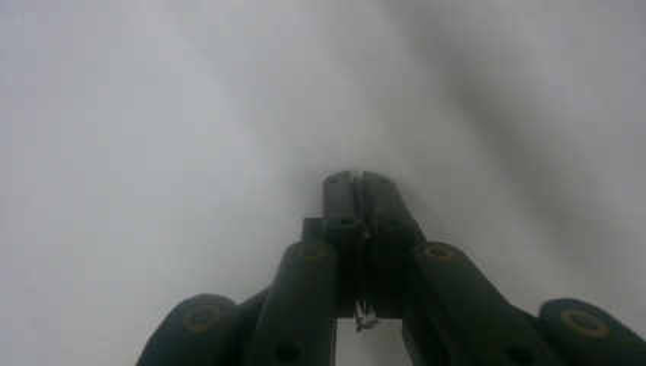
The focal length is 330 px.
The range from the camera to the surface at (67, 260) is 0.115 meters.
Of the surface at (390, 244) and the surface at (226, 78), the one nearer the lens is the surface at (390, 244).
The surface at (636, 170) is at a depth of 0.109 meters.
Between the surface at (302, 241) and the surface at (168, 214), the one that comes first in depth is the surface at (302, 241).
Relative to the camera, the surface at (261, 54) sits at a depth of 0.111 meters.
